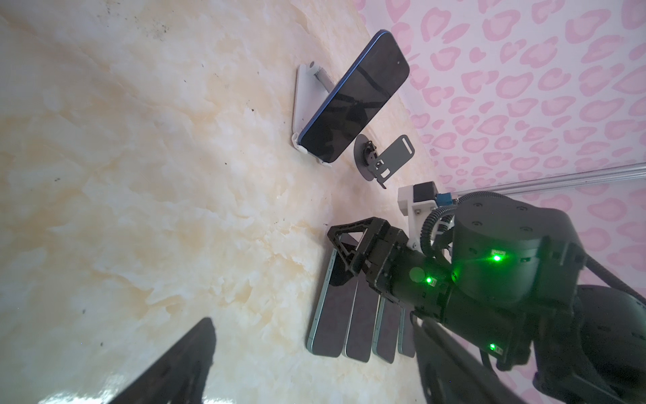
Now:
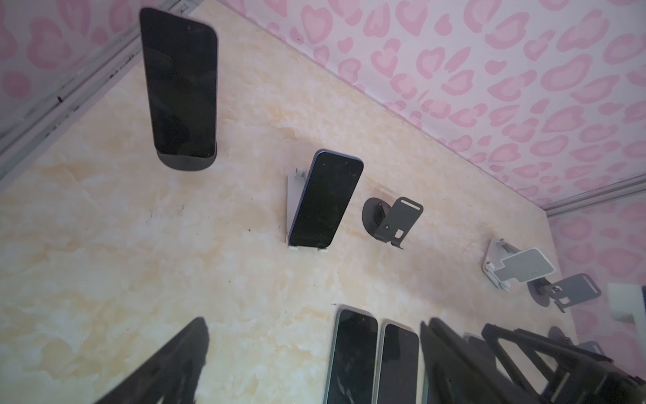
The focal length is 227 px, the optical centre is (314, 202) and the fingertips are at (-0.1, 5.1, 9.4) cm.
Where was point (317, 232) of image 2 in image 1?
[331, 141]
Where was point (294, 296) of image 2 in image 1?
[293, 204]
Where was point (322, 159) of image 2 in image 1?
[381, 44]
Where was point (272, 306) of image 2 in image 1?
[270, 209]
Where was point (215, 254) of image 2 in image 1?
[208, 119]
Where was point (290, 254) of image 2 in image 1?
[292, 157]
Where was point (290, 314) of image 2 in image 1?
[288, 223]
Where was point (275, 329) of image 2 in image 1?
[272, 235]
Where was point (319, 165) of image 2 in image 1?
[375, 52]
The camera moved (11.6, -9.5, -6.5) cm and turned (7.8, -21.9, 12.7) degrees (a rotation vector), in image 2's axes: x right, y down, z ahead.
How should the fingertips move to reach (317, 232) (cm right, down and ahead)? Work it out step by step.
In image 1: (331, 141)
Lens distortion: small
Without the rotation = (331, 141) rotated by (-7.8, 21.9, -12.7) degrees = (411, 157)
Disparity in x = 411 − 317 = 94 px
Pixels from centre = 411 − 314 = 97 px
Depth = (focal length × move right − pixels from centre × move ahead) ÷ disparity = (227 × 11.6 − 97 × (-6.5)) ÷ 94 = (2633.2 − (-630.5)) ÷ 94 = 3263.7 ÷ 94 = 34.7 cm
Right of the camera ≈ 0.4 cm
Down from the camera ≈ 4.3 cm
From the fingertips = (right, down, depth) − fingertips = (0.4, 4.3, 34.7) − (-0.1, 5.1, 9.4) = (0.5, -0.8, 25.3) cm
Between the fingers? no
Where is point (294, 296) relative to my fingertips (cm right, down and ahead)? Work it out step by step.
In image 1: (293, 204)
Lens distortion: small
Without the rotation = (293, 204) rotated by (-7.8, 21.9, -12.7) degrees = (386, 231)
Disparity in x = 386 − 294 = 92 px
Pixels from centre = 386 − 314 = 72 px
Depth = (focal length × move right − pixels from centre × move ahead) ÷ disparity = (227 × 11.6 − 72 × (-6.5)) ÷ 92 = (2633.2 − (-468)) ÷ 92 = 3101.2 ÷ 92 = 33.7 cm
Right of the camera ≈ -3.0 cm
Down from the camera ≈ 13.1 cm
From the fingertips = (right, down, depth) − fingertips = (-3.0, 13.1, 33.7) − (-0.1, 5.1, 9.4) = (-2.9, 8.0, 24.3) cm
Between the fingers? no
